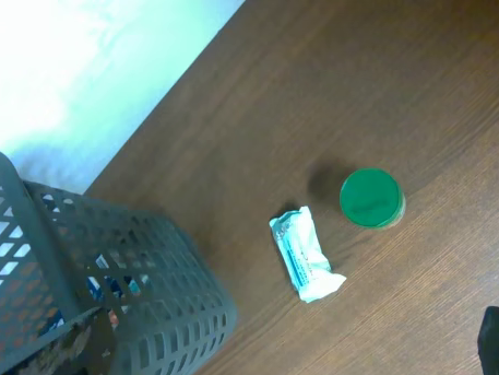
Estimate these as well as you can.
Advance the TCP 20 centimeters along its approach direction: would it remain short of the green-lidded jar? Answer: Yes
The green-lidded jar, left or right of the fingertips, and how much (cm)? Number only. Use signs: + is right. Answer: 8
